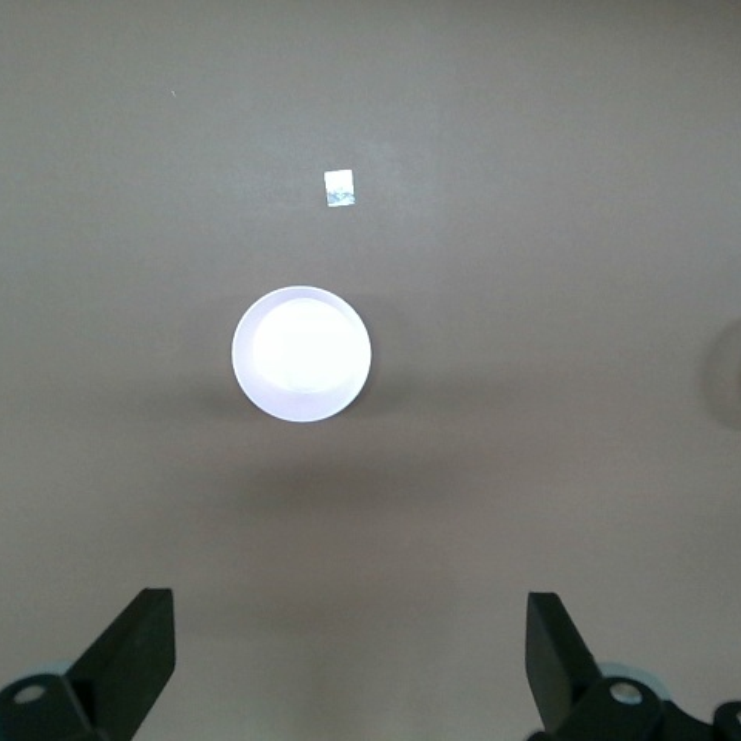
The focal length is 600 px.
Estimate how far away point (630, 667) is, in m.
0.650
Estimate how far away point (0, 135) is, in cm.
50.6
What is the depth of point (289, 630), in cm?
61.2
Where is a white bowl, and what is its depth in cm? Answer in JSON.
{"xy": [301, 351], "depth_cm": 56.0}
